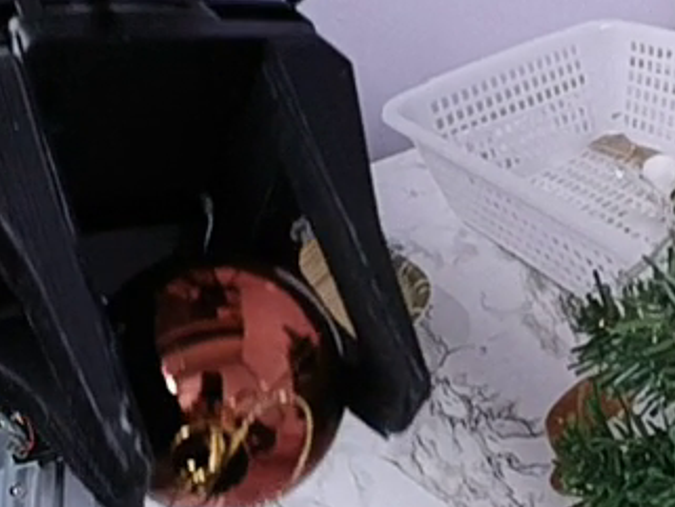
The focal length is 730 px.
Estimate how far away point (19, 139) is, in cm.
11.1
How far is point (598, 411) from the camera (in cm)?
18.6
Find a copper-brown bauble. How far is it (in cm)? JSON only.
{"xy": [234, 358], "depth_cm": 11.1}
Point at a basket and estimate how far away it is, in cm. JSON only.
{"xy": [509, 127], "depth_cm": 61.8}
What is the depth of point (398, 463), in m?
0.395
